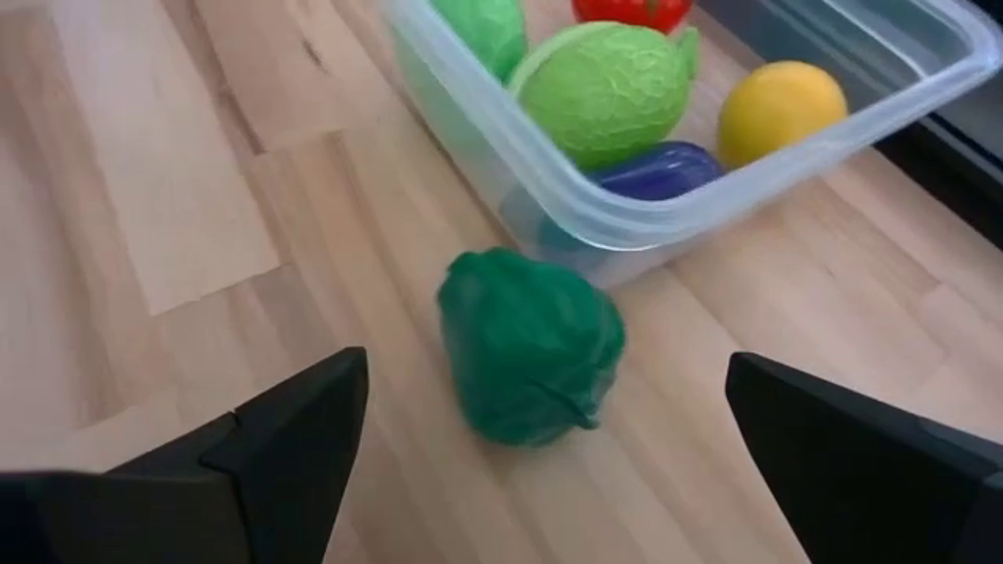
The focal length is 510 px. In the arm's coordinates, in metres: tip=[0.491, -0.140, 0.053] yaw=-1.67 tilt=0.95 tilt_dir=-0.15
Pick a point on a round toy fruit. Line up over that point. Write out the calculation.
Round toy fruit: pixel (785, 102)
Spot straight below the gripper: (537, 398)
Error right in the picture: about 0.094 m
Error up in the picture: about 0.112 m
Picture right, in the arm's axes = (cos(yaw), sin(yaw)) = (cos(-1.67), sin(-1.67)) = (-0.099, -0.995)
Picture up, in the arm's axes = (-sin(yaw), cos(yaw)) = (0.995, -0.099)
Move = error right * picture right + error up * picture up = 0.094 * (-0.099, -0.995) + 0.112 * (0.995, -0.099) = (0.102, -0.105) m
New position = tip + move = (0.491, -0.140) + (0.102, -0.105) = (0.593, -0.245) m
Length of the move = sqrt(0.102^2 + (-0.105)^2) = 0.146 m
Lined up before the move (within 0.02 m)? 0.146 >= 0.02, so no
